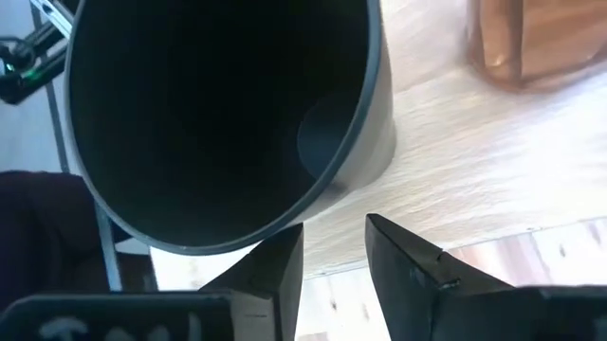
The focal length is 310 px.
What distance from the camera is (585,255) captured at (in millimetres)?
252

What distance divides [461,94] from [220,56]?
122mm

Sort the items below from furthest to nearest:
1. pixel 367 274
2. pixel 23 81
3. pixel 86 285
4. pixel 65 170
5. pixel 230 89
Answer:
pixel 65 170 > pixel 86 285 > pixel 23 81 > pixel 367 274 > pixel 230 89

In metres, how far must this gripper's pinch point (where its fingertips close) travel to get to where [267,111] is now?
0.073

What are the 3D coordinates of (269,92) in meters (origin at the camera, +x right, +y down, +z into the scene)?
(-0.017, -0.039, 0.150)

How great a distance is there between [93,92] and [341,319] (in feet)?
1.027

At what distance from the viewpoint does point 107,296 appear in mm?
35

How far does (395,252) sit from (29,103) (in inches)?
101.88

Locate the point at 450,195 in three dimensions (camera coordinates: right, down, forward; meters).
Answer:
(0.076, 0.013, 0.160)

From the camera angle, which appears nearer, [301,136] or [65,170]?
[301,136]

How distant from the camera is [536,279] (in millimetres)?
264

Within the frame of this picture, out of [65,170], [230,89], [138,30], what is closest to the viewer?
[138,30]

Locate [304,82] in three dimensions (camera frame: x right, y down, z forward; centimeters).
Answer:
(0.0, -4.5, 15.7)

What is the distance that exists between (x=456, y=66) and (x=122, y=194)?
0.164 m

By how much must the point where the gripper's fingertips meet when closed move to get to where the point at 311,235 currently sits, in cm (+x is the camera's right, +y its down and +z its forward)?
(-0.6, 2.0, 7.7)

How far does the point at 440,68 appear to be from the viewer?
164mm

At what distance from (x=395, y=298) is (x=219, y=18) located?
0.111 meters

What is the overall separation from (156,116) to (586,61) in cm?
18.3

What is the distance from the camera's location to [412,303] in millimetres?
75

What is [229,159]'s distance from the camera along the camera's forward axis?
135 mm

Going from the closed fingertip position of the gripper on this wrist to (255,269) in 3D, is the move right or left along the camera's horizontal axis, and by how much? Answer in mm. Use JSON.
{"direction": "left", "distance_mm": 21}

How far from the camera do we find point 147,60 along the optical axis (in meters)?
0.103

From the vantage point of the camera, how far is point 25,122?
6.350ft

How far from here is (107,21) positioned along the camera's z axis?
0.090 meters

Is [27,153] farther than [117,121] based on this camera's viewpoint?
Yes

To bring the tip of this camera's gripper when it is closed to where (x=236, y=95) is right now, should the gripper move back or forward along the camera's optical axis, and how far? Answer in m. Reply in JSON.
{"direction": "forward", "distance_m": 0.029}
